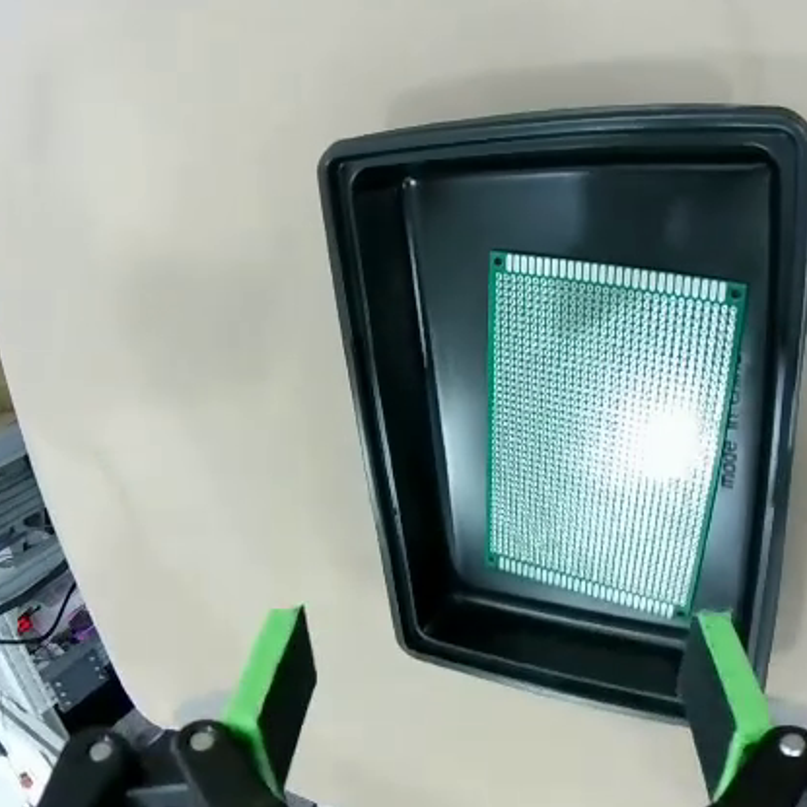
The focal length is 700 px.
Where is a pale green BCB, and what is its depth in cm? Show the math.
Location: (615, 436)
Edge pixels: (491, 424), (721, 450)
Size in pixels = sqrt((721 - 491)^2 + (450 - 424)^2) = 231 px
Actual size ≈ 7.8 cm
Distance from the camera = focal length * actual size / size in pixels = 700 * 7.8 / 231 = 23.6 cm
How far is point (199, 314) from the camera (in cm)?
28.3
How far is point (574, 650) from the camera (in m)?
0.244
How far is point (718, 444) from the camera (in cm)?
20.5
